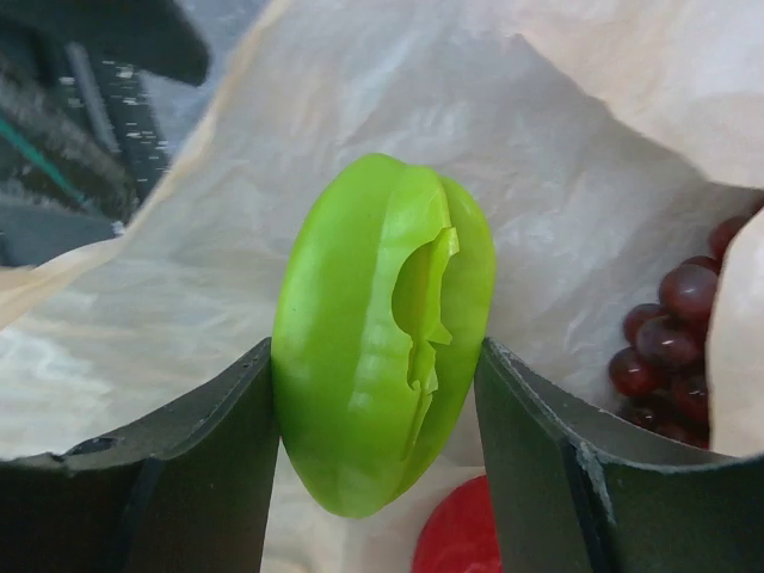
Relative to the dark reddish lumpy fruit @ x=688, y=287, how far left/right, up/down and forward/back is the glossy lime-green ridged plastic fruit @ x=386, y=295, using the camera's directions? [inches]
4.1 to the left, 0.1 down and 2.2 back
is the glossy lime-green ridged plastic fruit @ x=386, y=295 down or up from the bag @ x=396, y=66 in the frame
down
Assess: is the glossy lime-green ridged plastic fruit @ x=386, y=295 too wide for a finger spread of 1 inch? (Y/N)
Y
I need the dark reddish lumpy fruit @ x=688, y=287 at the bag @ x=396, y=66. Do I move it left or right in the picture?
left
In camera depth, does carrying the bag @ x=396, y=66 to the glossy lime-green ridged plastic fruit @ x=386, y=295 take it farther from the lens or closer to the lens?
closer
